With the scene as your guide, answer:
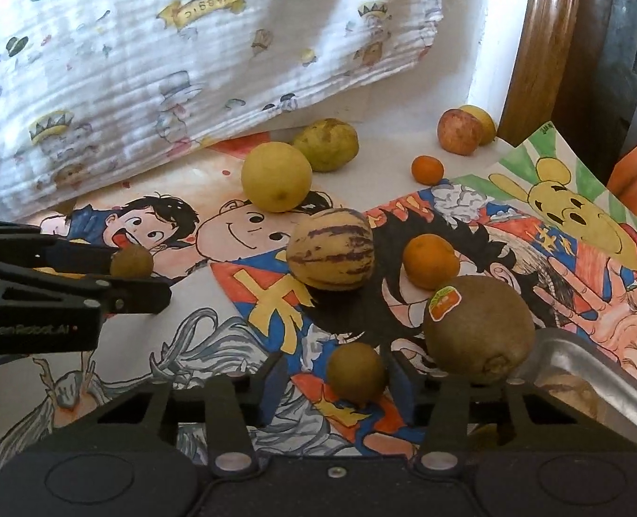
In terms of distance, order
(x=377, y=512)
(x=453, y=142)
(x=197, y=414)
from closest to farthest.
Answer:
(x=377, y=512), (x=197, y=414), (x=453, y=142)

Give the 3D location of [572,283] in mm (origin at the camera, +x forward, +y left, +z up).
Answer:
(228, -203, -17)

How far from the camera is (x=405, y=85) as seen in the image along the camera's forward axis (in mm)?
410

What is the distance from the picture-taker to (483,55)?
438 mm

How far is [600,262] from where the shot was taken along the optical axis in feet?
0.74

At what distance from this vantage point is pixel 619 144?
0.45 m

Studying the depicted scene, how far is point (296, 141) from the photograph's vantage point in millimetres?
320

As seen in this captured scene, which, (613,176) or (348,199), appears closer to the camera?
(348,199)

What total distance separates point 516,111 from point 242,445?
1.814ft

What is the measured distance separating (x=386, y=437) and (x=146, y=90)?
275 millimetres

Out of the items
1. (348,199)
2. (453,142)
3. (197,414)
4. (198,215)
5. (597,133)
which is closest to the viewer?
(197,414)

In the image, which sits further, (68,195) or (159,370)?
(68,195)

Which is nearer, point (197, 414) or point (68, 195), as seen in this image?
point (197, 414)

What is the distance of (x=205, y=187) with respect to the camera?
0.978 ft

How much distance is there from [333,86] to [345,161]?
0.08 meters

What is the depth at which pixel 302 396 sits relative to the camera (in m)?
0.16

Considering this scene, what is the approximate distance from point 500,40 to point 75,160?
1.830 ft

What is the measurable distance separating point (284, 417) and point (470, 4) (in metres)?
0.55

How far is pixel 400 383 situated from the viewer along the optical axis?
108 mm

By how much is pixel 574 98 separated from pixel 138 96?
0.62m

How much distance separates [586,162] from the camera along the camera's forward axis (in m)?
0.53

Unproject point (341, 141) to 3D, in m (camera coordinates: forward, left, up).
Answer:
(0.319, -0.021, 0.111)

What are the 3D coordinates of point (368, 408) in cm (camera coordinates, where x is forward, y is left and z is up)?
(15.4, -2.3, -7.1)
